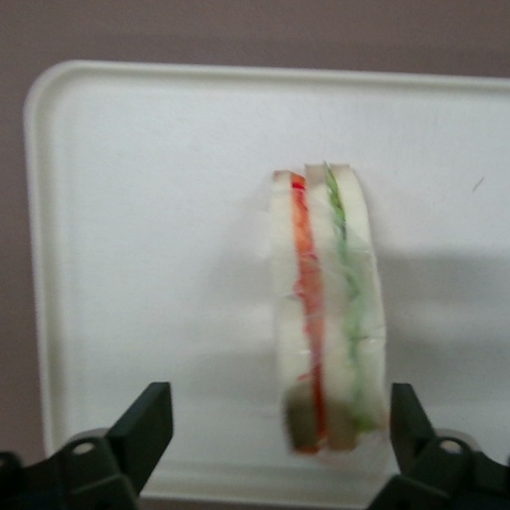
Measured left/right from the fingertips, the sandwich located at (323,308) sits 1.5 cm right.
